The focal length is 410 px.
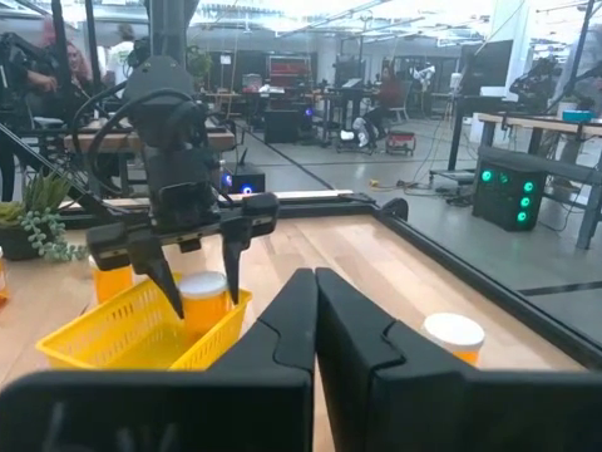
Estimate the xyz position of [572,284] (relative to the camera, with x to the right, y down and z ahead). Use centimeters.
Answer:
(168.3, 36.3, 263.2)

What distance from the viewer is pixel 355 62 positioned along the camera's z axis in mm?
4789

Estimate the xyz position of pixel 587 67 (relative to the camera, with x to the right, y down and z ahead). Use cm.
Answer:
(238.0, -132.2, 354.1)

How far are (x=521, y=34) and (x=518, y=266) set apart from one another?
7.882ft

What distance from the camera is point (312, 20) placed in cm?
460.9

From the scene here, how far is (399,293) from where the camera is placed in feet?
1.75

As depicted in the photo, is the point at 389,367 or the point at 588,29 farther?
the point at 588,29

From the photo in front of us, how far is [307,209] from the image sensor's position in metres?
0.80

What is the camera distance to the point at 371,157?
5075 millimetres

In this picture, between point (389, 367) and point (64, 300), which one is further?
point (64, 300)

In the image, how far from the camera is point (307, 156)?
5021mm

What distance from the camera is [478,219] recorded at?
382.5 centimetres

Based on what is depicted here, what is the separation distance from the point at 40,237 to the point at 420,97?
16.206ft

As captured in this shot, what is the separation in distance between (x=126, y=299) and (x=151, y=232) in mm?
65

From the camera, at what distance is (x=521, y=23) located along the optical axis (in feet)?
13.01

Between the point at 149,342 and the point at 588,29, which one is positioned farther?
the point at 588,29

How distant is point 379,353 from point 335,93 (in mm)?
5084

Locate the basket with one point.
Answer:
(142, 333)
